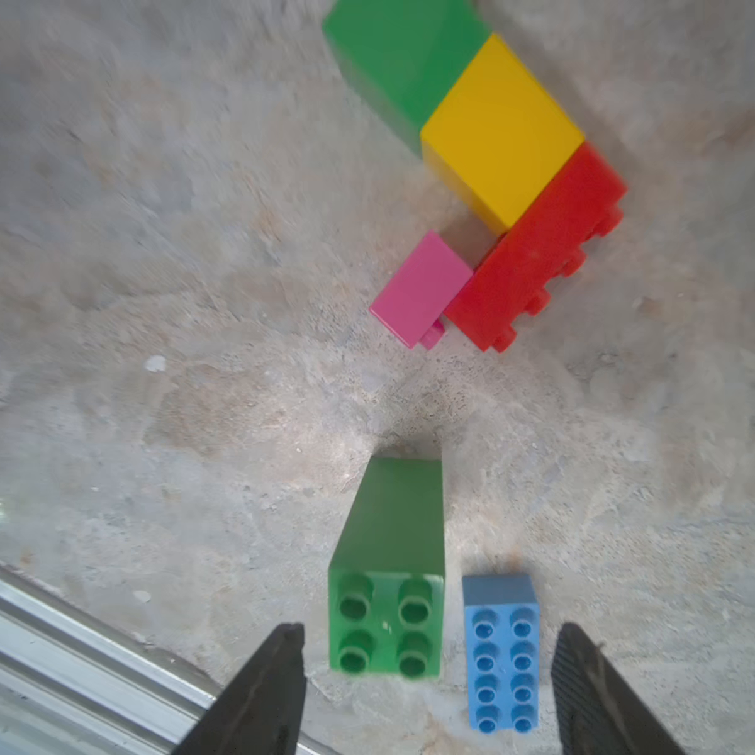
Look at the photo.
How much farther forward along the gripper's axis is the green column at 391,523 than the fingertips? (in millimeters) Answer: 43 millimeters
Relative to the gripper, how far over to the left or right is the green column at 391,523? (in millimeters) Answer: 12 millimeters left
